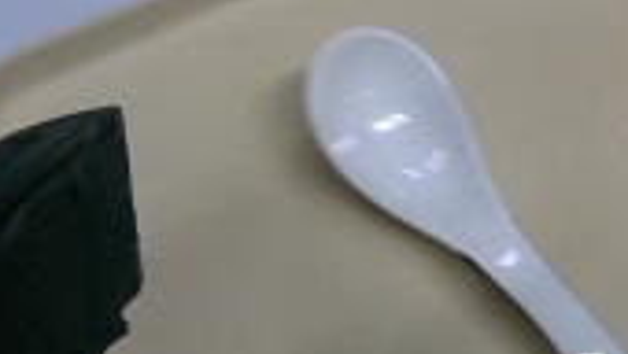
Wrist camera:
From this vantage point, how far off is the spot at (555,149)?
24.3 cm
How far back from the lens is the spoon at (404,123)?
22.7 cm
Estimate the distance between the camera and the spot at (230,46).
25.1 cm
